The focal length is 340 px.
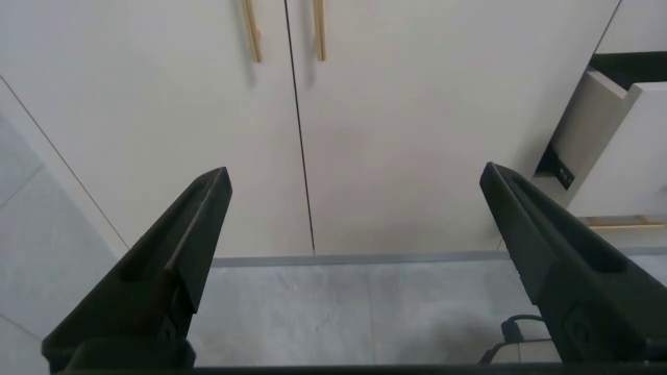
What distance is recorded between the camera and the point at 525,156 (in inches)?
21.60

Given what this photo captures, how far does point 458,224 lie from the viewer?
65.8 cm

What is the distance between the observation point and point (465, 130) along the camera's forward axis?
512 mm

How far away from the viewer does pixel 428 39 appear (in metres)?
0.418

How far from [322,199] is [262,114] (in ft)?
0.632

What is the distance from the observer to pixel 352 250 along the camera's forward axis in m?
0.707

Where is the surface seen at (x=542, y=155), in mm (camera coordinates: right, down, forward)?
(350, -60, 548)

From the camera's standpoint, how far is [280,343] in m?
0.690

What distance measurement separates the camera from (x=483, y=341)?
680mm

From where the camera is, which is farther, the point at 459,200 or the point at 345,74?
the point at 459,200

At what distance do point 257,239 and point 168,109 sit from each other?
11.88 inches

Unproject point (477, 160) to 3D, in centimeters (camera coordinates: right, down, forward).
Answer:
(24.3, -5.1, 55.2)

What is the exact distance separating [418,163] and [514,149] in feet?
0.510

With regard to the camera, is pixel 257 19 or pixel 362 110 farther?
pixel 362 110

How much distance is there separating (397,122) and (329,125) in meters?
0.101

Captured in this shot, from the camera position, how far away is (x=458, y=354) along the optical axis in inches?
25.92

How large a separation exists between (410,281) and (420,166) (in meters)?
0.336

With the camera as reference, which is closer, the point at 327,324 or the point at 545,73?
the point at 545,73

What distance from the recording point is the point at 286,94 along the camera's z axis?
464mm

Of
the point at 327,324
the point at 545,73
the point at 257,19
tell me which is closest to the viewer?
the point at 257,19

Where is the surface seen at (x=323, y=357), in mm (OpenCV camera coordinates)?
(-14, 333, 668)

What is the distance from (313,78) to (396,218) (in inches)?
12.47

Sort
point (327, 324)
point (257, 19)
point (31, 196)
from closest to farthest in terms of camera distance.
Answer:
point (257, 19)
point (31, 196)
point (327, 324)
